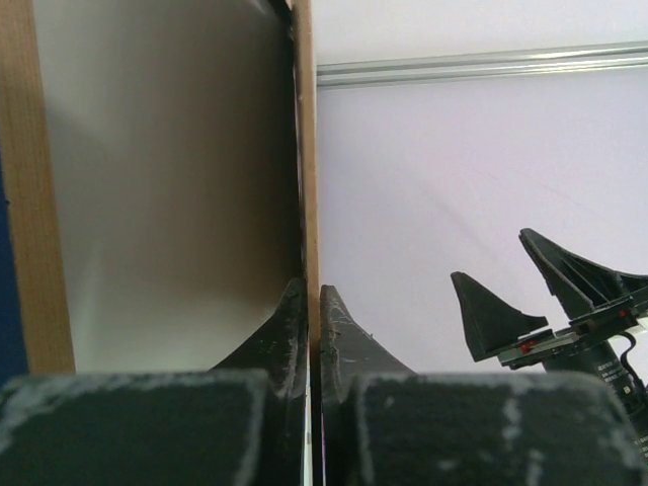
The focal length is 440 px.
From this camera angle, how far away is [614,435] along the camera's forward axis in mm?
31

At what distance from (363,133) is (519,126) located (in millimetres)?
249

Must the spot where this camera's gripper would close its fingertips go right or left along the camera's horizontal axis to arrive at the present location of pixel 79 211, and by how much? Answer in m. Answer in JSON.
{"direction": "left", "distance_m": 0.083}

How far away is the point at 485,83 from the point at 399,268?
1.123 feet

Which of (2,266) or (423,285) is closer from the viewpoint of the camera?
(2,266)

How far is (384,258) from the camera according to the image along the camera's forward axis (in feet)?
2.22

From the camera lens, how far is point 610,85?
68.6cm

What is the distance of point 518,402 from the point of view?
32mm

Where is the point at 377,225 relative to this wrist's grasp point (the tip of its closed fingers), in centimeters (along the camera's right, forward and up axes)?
(8.5, 53.9, 4.6)

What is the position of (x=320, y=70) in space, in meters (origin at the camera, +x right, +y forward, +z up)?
(-0.006, 0.734, 0.292)

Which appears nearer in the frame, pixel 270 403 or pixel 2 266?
pixel 270 403

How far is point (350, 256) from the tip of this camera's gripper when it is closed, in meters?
0.54

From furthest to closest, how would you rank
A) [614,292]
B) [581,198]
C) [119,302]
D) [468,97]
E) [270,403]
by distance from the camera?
[468,97] > [581,198] > [614,292] > [119,302] > [270,403]

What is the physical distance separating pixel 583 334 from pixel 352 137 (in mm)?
477

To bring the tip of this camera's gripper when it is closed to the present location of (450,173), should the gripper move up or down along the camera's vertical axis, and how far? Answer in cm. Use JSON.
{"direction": "up", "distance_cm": 12.9}

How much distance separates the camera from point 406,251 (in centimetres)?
67.3

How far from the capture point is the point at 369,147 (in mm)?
718

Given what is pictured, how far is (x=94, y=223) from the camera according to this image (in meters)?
0.16

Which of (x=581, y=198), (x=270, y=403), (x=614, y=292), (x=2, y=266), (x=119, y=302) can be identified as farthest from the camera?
(x=581, y=198)

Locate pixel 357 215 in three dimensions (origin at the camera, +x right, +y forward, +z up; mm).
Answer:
(54, 696, 44)

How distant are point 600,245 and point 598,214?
0.158ft

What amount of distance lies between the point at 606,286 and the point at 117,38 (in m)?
0.38

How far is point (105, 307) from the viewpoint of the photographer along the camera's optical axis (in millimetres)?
164

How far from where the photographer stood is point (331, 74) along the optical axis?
0.74 m

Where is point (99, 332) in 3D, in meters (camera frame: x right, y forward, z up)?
(-0.083, 0.160, -0.033)
